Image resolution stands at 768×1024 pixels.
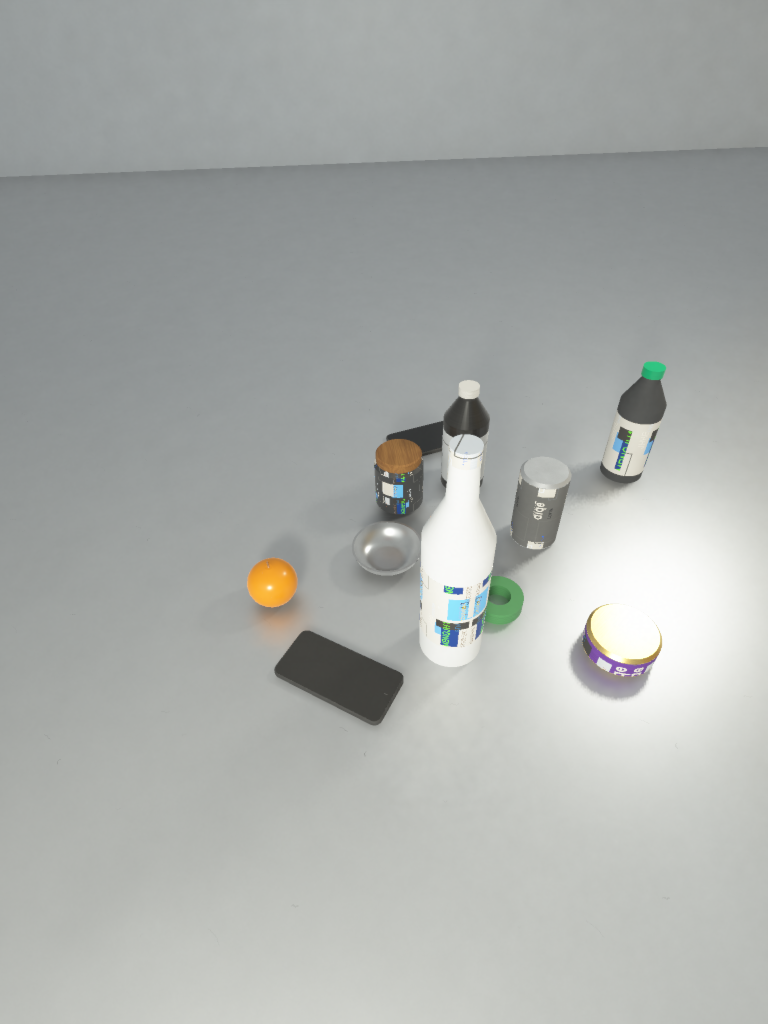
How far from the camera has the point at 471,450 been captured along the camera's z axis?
0.49m

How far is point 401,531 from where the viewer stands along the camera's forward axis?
81.6cm

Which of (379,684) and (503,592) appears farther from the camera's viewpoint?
(503,592)

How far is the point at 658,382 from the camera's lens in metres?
0.80

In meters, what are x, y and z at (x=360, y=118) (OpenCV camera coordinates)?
(-0.100, -1.682, 2.414)

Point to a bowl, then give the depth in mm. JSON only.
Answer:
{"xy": [387, 547], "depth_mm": 813}

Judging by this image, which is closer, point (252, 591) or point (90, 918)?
point (90, 918)

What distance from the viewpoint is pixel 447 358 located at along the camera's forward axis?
1.22 meters

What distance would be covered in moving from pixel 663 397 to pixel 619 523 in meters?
0.19

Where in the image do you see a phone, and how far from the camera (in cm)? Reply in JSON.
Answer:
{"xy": [340, 677], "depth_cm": 66.0}

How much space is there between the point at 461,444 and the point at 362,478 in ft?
1.48

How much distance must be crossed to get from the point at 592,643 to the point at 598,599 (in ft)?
0.32

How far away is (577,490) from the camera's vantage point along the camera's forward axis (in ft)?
2.94

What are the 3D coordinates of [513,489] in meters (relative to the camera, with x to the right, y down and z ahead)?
(0.207, -0.036, 0.902)

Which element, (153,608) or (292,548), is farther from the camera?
(292,548)

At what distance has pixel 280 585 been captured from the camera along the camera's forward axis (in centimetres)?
71.1

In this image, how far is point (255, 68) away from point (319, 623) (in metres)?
2.54

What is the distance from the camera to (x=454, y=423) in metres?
0.82

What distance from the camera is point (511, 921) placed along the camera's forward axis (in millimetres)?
492
